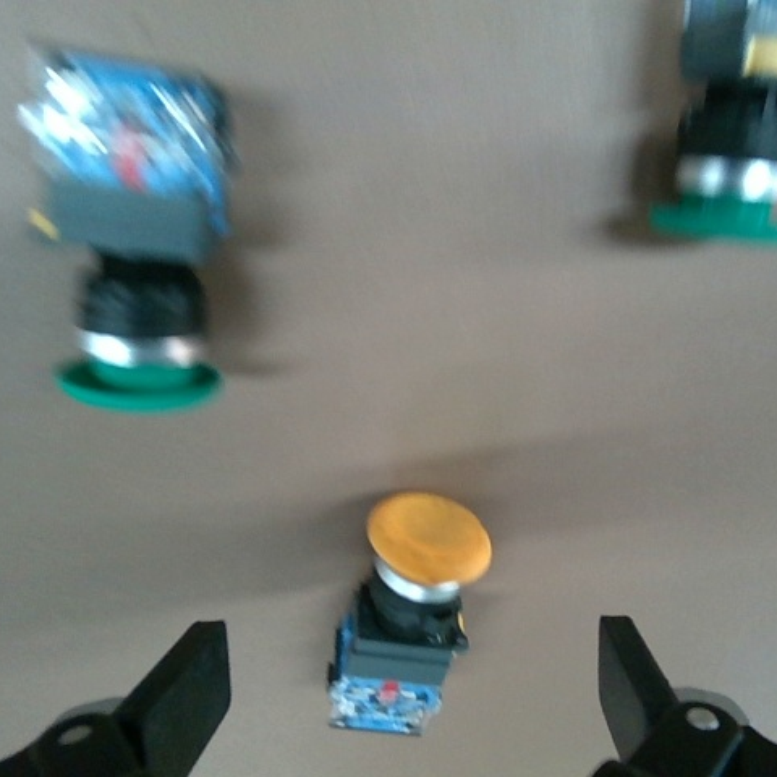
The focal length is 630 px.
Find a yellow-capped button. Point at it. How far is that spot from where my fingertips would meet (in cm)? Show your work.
Where the fingertips would meet: pixel (417, 632), depth ≈ 16.4 cm
Yellow-capped button: pixel (428, 538), depth ≈ 18.9 cm
Forward = object depth - fingertip depth = 18.9 - 16.4 = 2.5 cm
Right of the fingertips ≈ 0.2 cm
Down from the fingertips ≈ -1.9 cm
Distance = sqrt(forward^2 + right^2 + down^2) = sqrt(2.5^2 + 0.2^2 + (-1.9)^2) = 3.1 cm
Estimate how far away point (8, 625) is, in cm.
20.1
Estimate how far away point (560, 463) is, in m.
0.210
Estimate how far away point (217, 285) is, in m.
0.173
